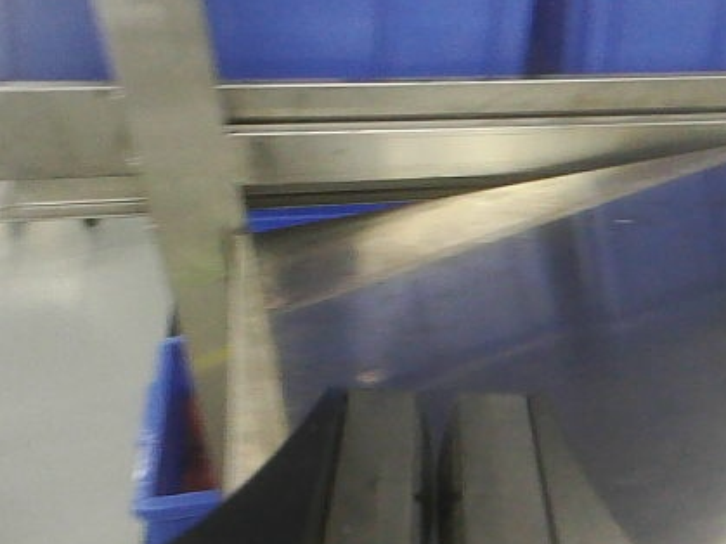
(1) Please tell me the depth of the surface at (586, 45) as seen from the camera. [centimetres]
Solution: Roughly 70.6 centimetres.
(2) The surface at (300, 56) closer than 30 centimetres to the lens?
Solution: no
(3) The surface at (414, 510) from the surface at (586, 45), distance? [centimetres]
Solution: The distance is about 67.8 centimetres.
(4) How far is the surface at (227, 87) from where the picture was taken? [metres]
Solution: Maybe 0.636 metres.
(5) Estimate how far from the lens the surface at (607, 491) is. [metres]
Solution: Its depth is about 0.328 metres.
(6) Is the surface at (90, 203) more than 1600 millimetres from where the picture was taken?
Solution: no
